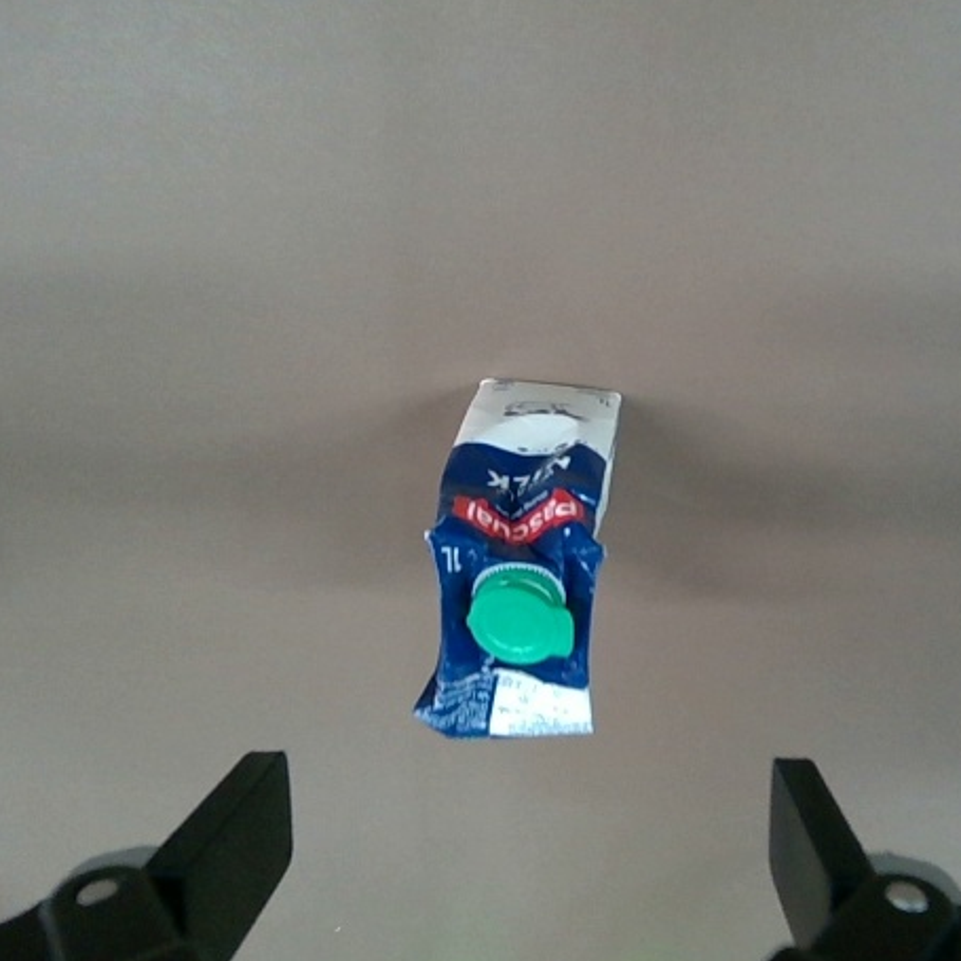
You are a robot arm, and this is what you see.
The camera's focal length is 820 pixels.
[INFO] wrist cam up-down from the gripper's centerline to the milk at pixel (524, 586) (inches): up: 0.5
[INFO] the milk at pixel (524, 586) ahead of fingertips along the gripper's axis (inches): 4.1
[INFO] lateral correction for the milk at pixel (524, 586) (inches): left: 0.4
